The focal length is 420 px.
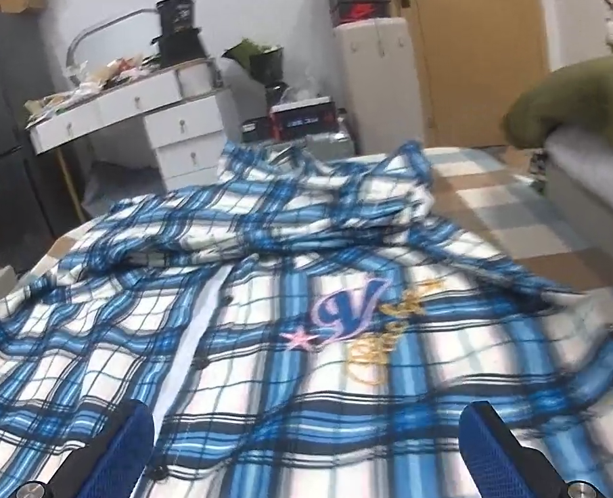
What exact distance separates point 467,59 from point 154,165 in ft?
5.64

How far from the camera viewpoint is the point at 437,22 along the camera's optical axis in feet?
6.17

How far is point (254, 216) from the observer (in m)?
0.46

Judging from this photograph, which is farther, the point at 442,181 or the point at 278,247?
the point at 442,181

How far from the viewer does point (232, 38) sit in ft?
6.24

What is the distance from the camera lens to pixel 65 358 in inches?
12.53

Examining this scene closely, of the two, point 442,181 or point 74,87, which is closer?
point 442,181

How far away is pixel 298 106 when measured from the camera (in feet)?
4.86

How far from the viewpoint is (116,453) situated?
0.08m

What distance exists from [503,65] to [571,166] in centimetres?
207.0

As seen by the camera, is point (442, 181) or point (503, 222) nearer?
point (503, 222)

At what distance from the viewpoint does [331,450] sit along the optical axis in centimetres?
19.8

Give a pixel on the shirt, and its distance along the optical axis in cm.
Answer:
[296, 396], 23.4 cm

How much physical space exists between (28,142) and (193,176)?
890 millimetres

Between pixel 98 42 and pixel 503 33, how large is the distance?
213.6 cm

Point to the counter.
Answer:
(492,212)

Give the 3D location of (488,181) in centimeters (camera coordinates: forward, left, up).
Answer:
(52.4, -24.5, 9.5)

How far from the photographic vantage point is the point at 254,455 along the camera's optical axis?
0.20 m

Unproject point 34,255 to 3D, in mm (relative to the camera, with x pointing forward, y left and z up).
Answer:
(1831, 1407, -3)
